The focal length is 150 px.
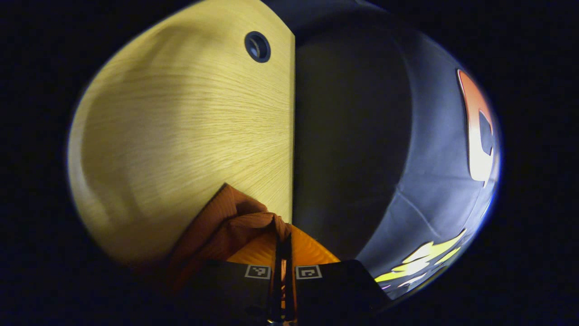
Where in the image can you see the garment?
(217, 226)

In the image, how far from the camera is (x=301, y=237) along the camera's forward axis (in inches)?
4.22

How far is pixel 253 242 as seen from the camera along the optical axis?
9.6 centimetres

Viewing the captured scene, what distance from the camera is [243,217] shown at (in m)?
0.097

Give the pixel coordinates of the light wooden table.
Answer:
(180,127)

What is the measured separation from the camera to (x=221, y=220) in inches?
3.30

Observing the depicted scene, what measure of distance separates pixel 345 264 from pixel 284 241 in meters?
0.059

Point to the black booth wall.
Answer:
(353,136)

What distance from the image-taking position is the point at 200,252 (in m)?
0.062

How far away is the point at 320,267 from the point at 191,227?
0.077 m

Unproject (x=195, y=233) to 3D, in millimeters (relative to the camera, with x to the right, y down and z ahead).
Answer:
(-56, 46, 64)

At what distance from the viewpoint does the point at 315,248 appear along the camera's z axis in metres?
0.089

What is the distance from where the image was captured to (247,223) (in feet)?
0.315

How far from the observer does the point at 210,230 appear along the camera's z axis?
0.246 feet

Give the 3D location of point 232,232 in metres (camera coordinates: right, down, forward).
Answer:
(-0.039, 0.054, 0.087)
